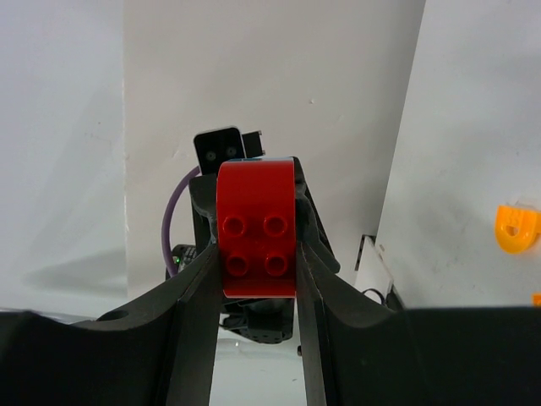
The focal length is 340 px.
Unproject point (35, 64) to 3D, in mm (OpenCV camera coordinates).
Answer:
(-503, -300, 704)

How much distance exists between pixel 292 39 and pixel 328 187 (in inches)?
11.95

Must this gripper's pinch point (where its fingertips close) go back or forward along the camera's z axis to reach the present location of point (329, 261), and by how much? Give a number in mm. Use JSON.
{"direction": "forward", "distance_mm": 57}

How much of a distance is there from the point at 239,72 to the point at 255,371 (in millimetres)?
778

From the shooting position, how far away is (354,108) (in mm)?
671

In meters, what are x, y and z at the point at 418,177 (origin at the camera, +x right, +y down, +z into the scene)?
(0.224, -0.043, 0.511)

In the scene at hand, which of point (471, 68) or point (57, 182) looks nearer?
point (471, 68)

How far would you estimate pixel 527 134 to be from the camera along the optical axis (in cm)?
28.8

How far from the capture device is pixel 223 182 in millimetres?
136

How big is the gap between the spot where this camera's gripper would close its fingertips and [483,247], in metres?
0.29

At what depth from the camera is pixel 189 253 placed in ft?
1.08

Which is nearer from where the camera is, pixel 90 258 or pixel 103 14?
pixel 103 14

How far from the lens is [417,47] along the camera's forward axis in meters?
0.57

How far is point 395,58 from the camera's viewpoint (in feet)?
2.10

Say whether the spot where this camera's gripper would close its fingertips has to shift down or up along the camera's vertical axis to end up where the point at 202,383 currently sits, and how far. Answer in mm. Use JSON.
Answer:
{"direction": "down", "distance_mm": 33}

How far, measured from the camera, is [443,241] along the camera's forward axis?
414 mm

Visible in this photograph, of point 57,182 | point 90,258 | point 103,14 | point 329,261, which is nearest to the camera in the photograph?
point 329,261

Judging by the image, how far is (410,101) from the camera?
22.70 inches

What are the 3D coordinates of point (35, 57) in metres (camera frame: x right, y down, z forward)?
(-0.500, -0.314, 0.699)

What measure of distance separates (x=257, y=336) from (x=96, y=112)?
62.9 cm

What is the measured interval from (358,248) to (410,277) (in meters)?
0.27

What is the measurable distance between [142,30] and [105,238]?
0.49 meters

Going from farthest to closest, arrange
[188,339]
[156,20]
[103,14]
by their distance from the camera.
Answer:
[103,14] > [156,20] > [188,339]

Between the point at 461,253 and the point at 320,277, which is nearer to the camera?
the point at 320,277

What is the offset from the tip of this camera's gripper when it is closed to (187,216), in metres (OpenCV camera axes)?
(-0.184, 0.007, 0.597)

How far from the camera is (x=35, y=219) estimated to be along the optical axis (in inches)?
32.11

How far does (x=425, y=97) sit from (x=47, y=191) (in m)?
0.83
